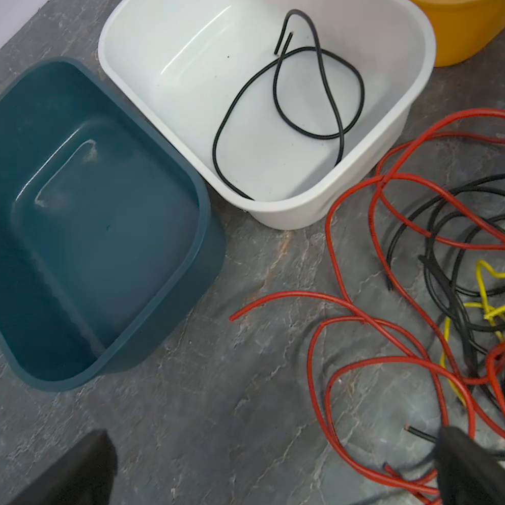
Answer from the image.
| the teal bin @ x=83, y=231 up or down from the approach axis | Down. |
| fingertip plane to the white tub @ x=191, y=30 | 0.325 meters. |
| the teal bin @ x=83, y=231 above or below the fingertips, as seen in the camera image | Above. |
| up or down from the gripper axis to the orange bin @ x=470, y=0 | Up. |
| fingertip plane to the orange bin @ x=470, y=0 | 0.183 meters. |
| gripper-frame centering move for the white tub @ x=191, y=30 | 0.069 meters to the left, then 0.121 meters up. |
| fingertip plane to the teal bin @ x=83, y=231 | 0.228 meters. |
